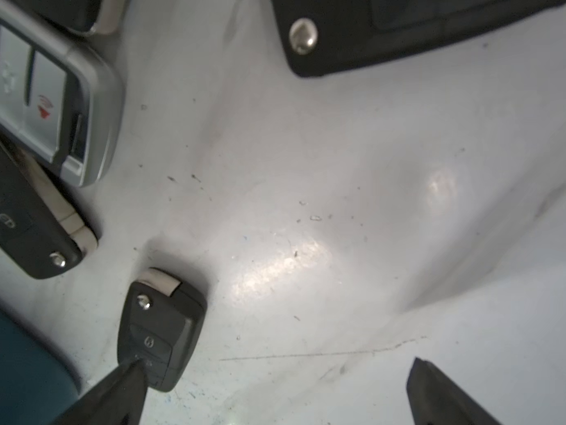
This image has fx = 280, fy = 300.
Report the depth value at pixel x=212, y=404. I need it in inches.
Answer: 6
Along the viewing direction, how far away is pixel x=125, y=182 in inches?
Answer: 4
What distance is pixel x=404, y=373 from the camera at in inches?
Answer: 5
